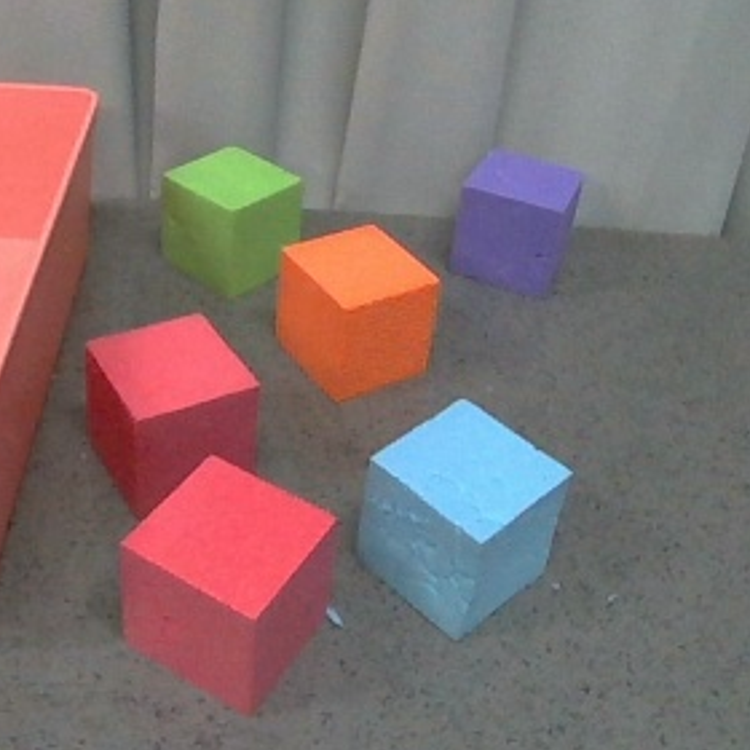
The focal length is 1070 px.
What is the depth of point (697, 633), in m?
0.442
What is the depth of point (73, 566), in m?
0.454
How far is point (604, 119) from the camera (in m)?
0.691
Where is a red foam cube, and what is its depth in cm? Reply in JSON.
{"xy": [170, 395], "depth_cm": 45.8}
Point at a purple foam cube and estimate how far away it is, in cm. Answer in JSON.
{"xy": [515, 199], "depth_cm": 63.1}
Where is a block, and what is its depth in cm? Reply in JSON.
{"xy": [231, 563], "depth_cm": 38.3}
